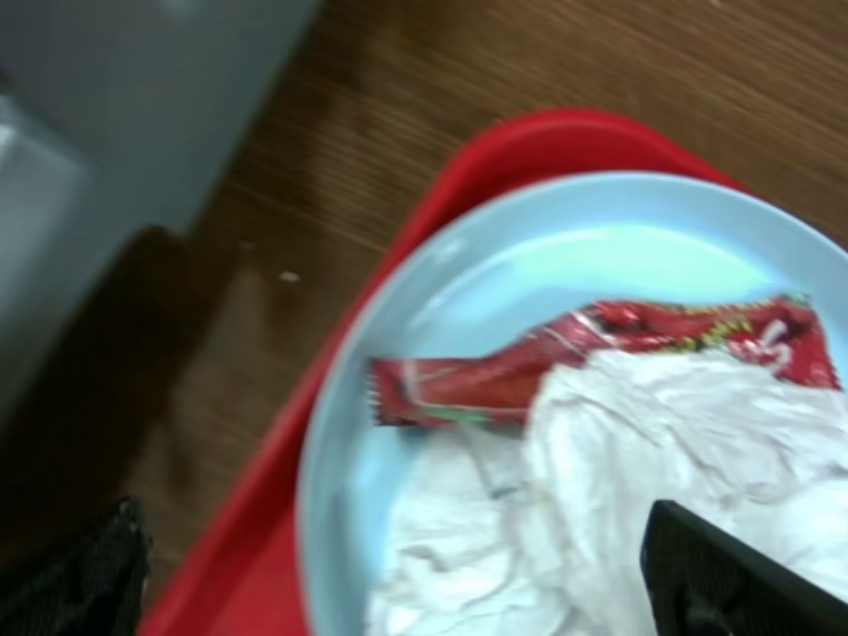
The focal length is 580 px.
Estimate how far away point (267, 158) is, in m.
0.18
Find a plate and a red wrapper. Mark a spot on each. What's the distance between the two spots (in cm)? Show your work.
Plate: pixel (606, 235), depth ~ 17.7 cm
Red wrapper: pixel (442, 391), depth ~ 16.2 cm
Gap in the image plane ~ 7.0 cm
Depth gap = 17.7 - 16.2 = 1.5 cm
Distance = sqrt(gap in the image plane**2 + depth gap**2) = sqrt(7.0**2 + 1.5**2) = 7.2 cm
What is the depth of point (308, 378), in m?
0.16
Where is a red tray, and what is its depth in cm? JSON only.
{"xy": [230, 594], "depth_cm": 16.1}
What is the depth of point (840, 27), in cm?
20.8
